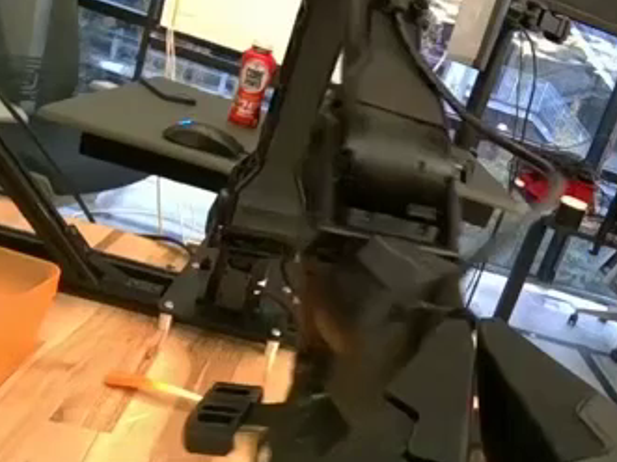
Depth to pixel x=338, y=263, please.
29.4 cm
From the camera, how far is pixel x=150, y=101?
124.8 cm
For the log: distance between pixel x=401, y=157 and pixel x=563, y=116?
339.9 cm
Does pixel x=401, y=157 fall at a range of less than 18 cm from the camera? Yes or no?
no
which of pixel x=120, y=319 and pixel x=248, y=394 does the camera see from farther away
pixel x=120, y=319
